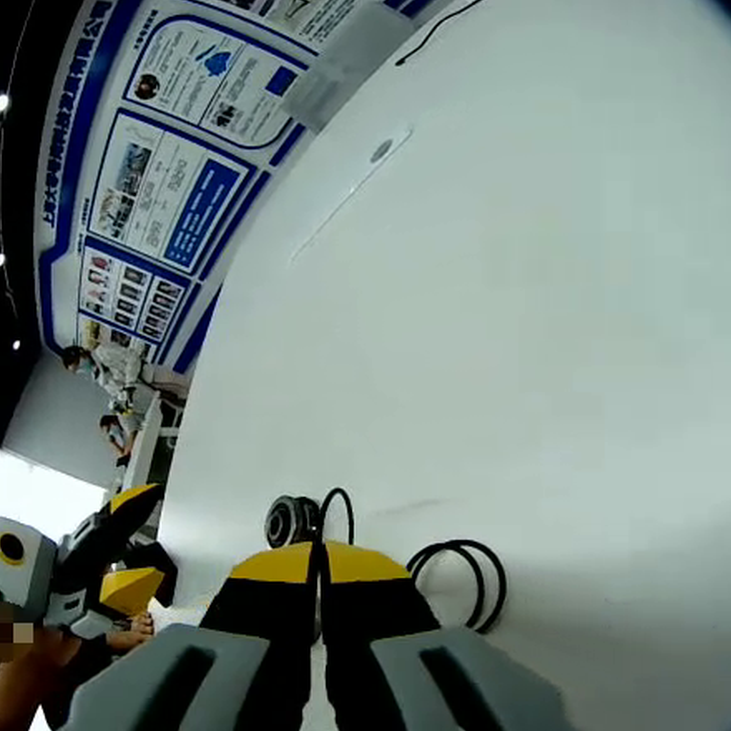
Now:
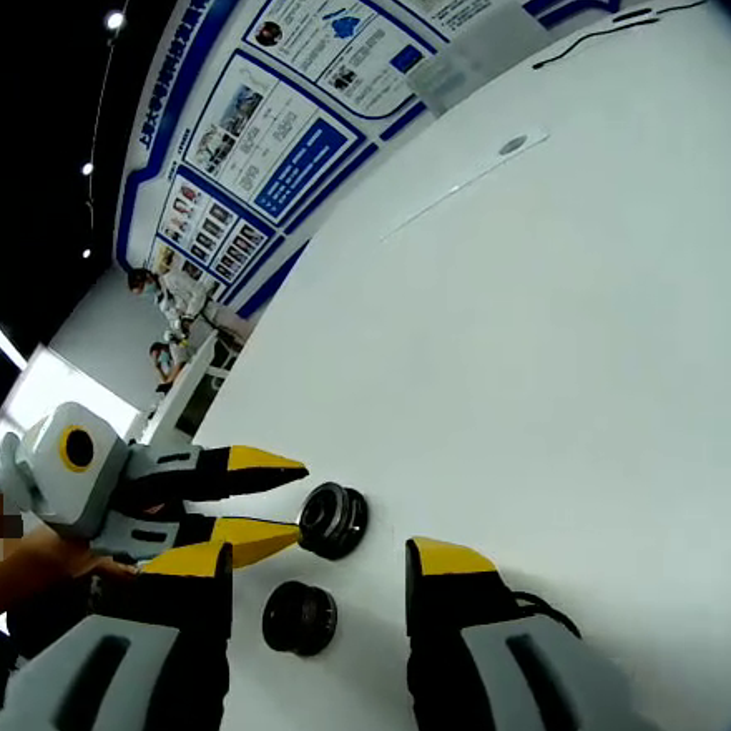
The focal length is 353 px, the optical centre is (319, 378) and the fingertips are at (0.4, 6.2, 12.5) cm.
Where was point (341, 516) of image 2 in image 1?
[297, 522]
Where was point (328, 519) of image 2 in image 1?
[286, 527]
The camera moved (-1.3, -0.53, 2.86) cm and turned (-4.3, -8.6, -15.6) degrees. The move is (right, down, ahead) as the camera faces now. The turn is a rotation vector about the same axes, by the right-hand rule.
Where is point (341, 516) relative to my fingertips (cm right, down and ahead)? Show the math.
In image 1: (297, 522)
Lens distortion: small
With the camera's turn undone = (297, 522) rotated by (4.3, 8.6, 15.6) degrees = (316, 488)
Shift in y = 488 - 516 = -28 px
Pixels from centre = 488 - 378 = 110 px
Depth = (focal length * move down - pixels from centre * move ahead) / shift = (353 * (-0.53) - 110 * 2.86) / (-28) = (-187.09 - 314.6) / (-28) = -501.69 / (-28) = 17.9 cm
Right of the camera ~ 1.2 cm
Down from the camera ~ 7.4 cm
Offset = (right, down, depth) - fingertips = (1.2, 7.4, 17.9) - (0.4, 6.2, 12.5) = (0.8, 1.2, 5.4) cm
If I closed now, would that point be between the fingertips? no
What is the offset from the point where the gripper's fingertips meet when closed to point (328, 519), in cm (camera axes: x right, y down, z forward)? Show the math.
In image 1: (286, 527)
Lens distortion: small
With the camera's turn undone = (286, 527) rotated by (4.3, 8.6, 15.6) degrees = (305, 489)
Shift in y = 489 - 519 = -30 px
Pixels from centre = 489 - 378 = 111 px
Depth = (focal length * move down - pixels from centre * move ahead) / shift = (353 * (-0.53) - 111 * 2.86) / (-30) = (-187.09 - 317.46) / (-30) = -504.55 / (-30) = 16.8 cm
Right of the camera ~ 0.5 cm
Down from the camera ~ 7.1 cm
Offset = (right, down, depth) - fingertips = (0.5, 7.1, 16.8) - (0.4, 6.2, 12.5) = (0.1, 0.9, 4.3) cm
If I closed now, would that point be between the fingertips? no
